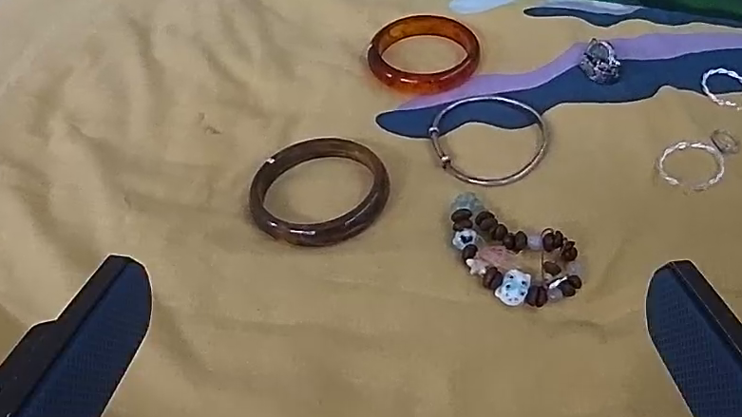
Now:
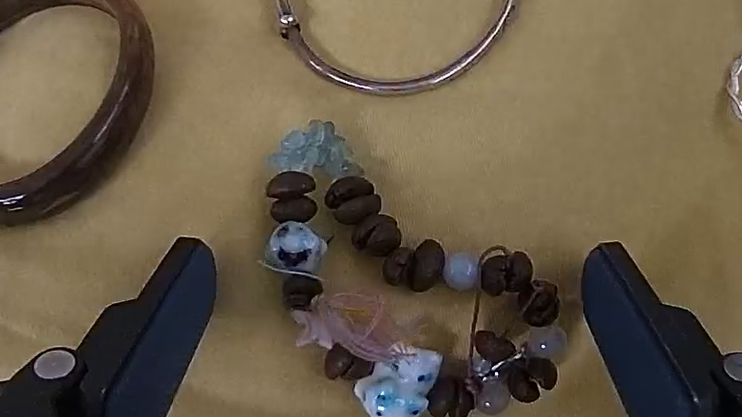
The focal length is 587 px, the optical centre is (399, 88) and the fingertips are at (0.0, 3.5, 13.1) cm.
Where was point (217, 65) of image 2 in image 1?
[415, 176]
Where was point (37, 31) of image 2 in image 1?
[312, 166]
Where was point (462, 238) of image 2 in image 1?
[533, 230]
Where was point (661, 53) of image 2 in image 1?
[622, 155]
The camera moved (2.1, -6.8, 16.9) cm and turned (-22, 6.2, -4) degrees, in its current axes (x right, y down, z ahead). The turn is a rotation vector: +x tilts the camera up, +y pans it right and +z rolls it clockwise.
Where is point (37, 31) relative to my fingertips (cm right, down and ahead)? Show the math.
In image 1: (312, 166)
Lens distortion: too large to triangulate
Depth ≈ 13.8 cm
Right of the camera ≈ -9.9 cm
Down from the camera ≈ -1.6 cm
From the fingertips = (right, down, depth) − fingertips = (-9.9, -1.6, 13.8) − (0.0, 3.5, 13.1) = (-9.9, -5.1, 0.7) cm
Between the fingers? no
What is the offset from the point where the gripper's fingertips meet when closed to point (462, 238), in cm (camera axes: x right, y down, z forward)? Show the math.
In image 1: (533, 230)
Lens distortion: small
With the camera's turn undone = (533, 230) rotated by (22, -6.2, 4) degrees = (463, 7)
Disparity in y = 7 − 238 = -231 px
Pixels from centre = 7 − 88 = -81 px
Depth = (focal length × move down − pixels from centre × move ahead) / disparity = (587 × (-6.8) − (-81) × 16.9) / (-231) = (-3991.6 − (-1368.9)) / (-231) = -2622.7 / (-231) = 11.4 cm
Right of the camera = (x − centre x) × depth / focal length = (462 − 399) × 11.4 / 587 = 1.2 cm
Down from the camera = (y − centre y) × depth / focal length = (238 − 88) × 11.4 / 587 = 2.9 cm
From the fingertips = (right, down, depth) − fingertips = (1.2, 2.9, 11.4) − (0.0, 3.5, 13.1) = (1.2, -0.6, -1.7) cm
Between the fingers? yes
